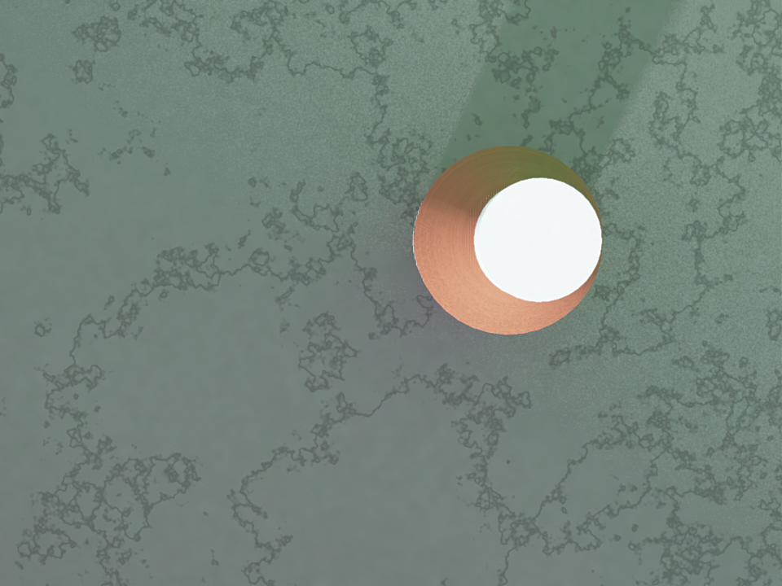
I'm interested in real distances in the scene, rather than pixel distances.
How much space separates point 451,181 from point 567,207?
86 mm

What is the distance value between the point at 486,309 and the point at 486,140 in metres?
0.172

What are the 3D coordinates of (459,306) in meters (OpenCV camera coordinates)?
(0.021, 0.004, 0.389)

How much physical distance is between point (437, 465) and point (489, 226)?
25.2 cm

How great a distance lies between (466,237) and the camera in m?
0.352

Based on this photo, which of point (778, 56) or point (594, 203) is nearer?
point (594, 203)

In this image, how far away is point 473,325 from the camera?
1.305ft

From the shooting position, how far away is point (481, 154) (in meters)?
0.393

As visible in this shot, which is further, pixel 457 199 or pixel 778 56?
pixel 778 56

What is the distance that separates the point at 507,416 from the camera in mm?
539

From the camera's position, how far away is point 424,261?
1.287 feet

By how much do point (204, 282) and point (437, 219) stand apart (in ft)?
0.602

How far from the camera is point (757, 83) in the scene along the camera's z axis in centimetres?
53.2

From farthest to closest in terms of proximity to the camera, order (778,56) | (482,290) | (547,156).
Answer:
(778,56) → (547,156) → (482,290)

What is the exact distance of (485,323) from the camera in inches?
15.42

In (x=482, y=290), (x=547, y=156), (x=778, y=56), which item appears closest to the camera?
(x=482, y=290)

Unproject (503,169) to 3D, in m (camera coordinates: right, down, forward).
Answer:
(0.033, -0.037, 0.373)

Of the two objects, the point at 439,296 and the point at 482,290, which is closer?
the point at 482,290

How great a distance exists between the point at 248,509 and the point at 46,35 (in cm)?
22.1

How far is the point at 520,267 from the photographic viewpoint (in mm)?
306

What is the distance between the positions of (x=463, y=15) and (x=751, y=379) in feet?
0.650

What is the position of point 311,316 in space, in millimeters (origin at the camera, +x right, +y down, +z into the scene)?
(-34, 10, 539)

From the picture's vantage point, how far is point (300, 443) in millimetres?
541
